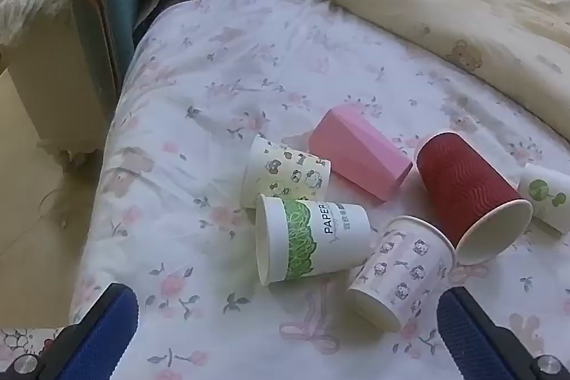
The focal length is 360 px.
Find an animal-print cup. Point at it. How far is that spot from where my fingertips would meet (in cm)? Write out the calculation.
Where the fingertips would meet: at (285, 279), depth ≈ 13.1 cm
Animal-print cup: at (284, 173), depth ≈ 29.6 cm
Forward = object depth - fingertip depth = 29.6 - 13.1 = 16.5 cm
Right of the fingertips ≈ -0.1 cm
Down from the fingertips ≈ -4.6 cm
Total distance = sqrt(forward^2 + right^2 + down^2) = sqrt(16.5^2 + (-0.1)^2 + (-4.6)^2) = 17.1 cm
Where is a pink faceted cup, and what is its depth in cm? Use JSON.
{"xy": [359, 159], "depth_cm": 33.5}
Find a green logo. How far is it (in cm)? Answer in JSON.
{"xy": [542, 192], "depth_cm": 31.8}
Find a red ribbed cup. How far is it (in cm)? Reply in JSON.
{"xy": [469, 191], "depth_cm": 28.2}
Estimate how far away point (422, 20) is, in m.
0.549
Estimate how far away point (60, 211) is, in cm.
88.9
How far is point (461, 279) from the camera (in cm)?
29.7
